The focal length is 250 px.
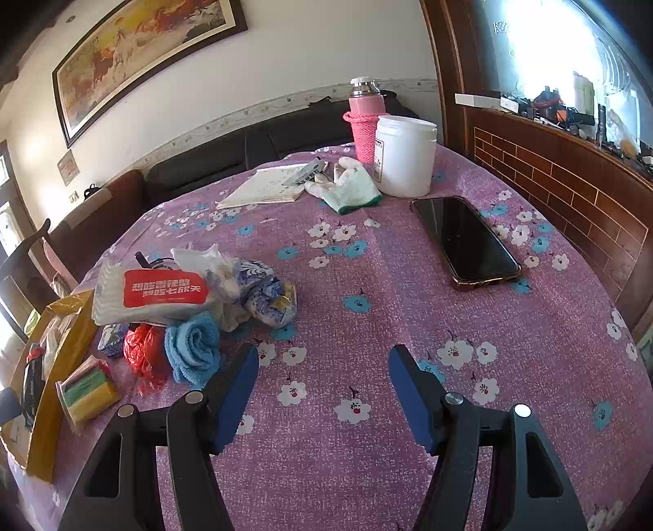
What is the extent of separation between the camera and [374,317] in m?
0.19

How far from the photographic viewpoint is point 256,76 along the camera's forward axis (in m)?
1.16

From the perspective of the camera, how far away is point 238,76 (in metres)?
1.15

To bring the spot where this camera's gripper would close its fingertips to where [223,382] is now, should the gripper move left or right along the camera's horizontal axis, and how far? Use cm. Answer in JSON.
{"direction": "left", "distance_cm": 3.8}

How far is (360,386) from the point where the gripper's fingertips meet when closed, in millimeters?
45

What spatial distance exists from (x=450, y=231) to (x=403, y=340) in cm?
14.3

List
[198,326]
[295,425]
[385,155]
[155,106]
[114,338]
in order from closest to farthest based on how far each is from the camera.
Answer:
[295,425] < [198,326] < [114,338] < [385,155] < [155,106]

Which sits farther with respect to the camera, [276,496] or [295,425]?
[295,425]

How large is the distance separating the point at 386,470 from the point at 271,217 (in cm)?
34.6

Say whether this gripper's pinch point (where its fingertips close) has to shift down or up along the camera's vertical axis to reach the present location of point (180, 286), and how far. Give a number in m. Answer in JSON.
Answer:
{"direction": "up", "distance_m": 0.033}

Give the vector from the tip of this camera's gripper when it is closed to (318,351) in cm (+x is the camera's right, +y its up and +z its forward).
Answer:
(-0.4, -1.4, 4.9)

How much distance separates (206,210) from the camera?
0.48m

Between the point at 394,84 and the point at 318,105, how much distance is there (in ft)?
1.78

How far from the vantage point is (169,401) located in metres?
0.16

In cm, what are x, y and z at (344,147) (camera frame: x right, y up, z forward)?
(5.4, 33.5, 55.7)

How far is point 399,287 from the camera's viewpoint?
0.21 metres

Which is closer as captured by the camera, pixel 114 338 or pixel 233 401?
pixel 233 401

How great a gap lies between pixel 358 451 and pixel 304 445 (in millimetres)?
33

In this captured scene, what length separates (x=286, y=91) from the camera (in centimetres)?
125.3

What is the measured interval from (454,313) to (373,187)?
193 mm

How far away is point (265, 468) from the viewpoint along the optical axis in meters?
0.12

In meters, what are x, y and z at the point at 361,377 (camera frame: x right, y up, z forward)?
(0.026, -0.063, 0.157)

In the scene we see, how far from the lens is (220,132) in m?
1.39

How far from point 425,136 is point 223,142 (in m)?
1.45

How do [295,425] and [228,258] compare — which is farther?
[228,258]

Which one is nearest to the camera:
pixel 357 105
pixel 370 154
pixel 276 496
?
pixel 276 496

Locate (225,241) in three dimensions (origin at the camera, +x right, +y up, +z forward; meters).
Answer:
(-0.141, 0.060, 0.341)
